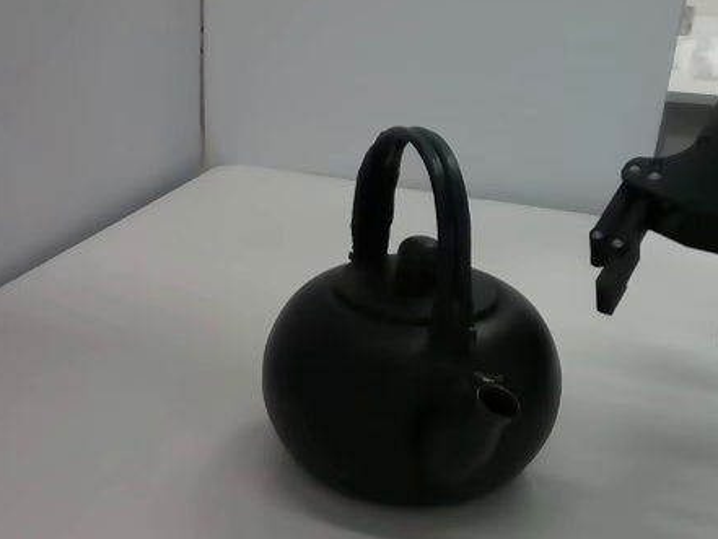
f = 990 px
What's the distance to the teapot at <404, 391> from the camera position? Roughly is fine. about 15 in
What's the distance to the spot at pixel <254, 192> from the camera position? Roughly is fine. about 34 in
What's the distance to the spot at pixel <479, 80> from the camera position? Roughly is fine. about 33 in
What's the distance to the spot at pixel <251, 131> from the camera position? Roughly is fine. about 36 in
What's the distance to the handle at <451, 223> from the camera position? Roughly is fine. about 15 in
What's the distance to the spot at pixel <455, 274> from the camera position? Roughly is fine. about 15 in
